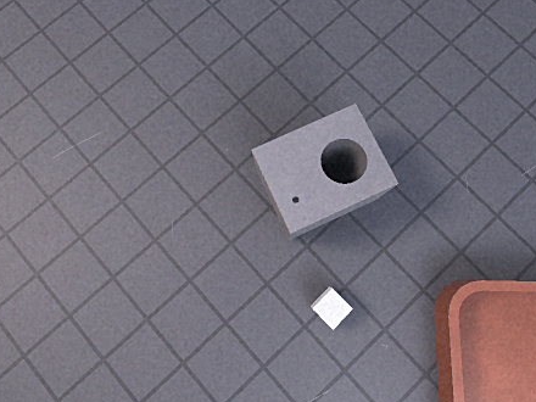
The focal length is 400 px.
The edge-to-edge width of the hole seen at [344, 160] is 3.3 centimetres.
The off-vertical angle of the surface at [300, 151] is 90 degrees.
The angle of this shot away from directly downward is 10 degrees.
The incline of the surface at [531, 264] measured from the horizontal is 0 degrees.
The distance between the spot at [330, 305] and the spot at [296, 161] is 11.4 centimetres.
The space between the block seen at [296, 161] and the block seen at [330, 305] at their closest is 4.8 centimetres.
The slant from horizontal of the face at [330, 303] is 1 degree.
